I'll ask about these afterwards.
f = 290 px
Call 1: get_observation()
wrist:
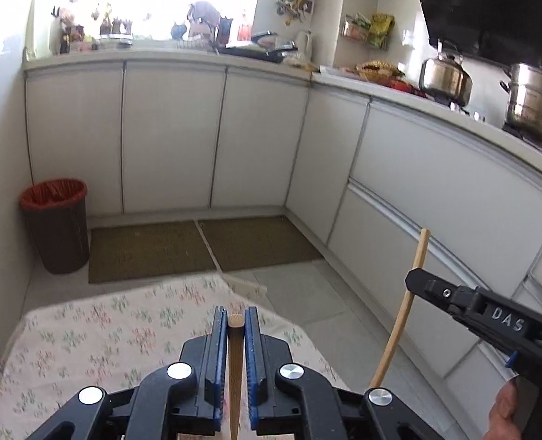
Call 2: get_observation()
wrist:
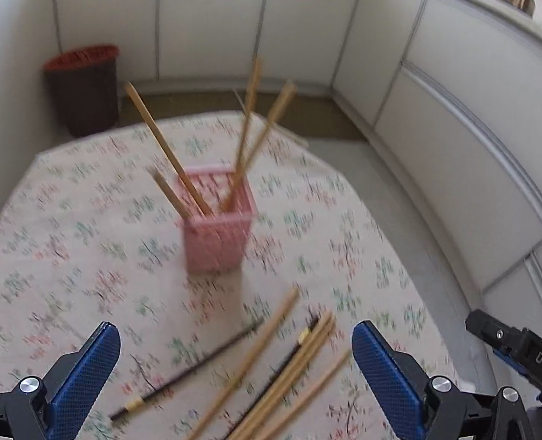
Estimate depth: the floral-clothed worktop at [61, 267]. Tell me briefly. 29 centimetres, roughly.
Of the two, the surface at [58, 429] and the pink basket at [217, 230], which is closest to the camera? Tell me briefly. The nearer one is the surface at [58, 429].
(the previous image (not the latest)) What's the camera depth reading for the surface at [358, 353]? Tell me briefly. About 85 centimetres from the camera.
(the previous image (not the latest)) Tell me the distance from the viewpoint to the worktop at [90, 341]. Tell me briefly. Depth: 41 centimetres.
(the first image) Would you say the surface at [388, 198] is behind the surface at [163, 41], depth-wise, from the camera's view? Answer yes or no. No
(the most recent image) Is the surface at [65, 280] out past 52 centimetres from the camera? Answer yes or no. No
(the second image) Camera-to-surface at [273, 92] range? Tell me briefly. Looks like 126 centimetres.
